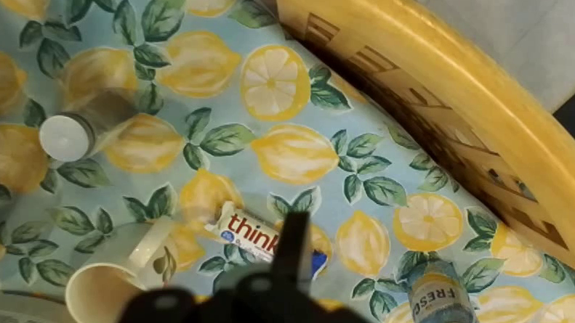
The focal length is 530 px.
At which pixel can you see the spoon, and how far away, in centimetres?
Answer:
spoon not found
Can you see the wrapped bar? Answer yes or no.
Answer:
yes
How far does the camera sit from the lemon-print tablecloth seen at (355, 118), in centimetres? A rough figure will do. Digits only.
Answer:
57
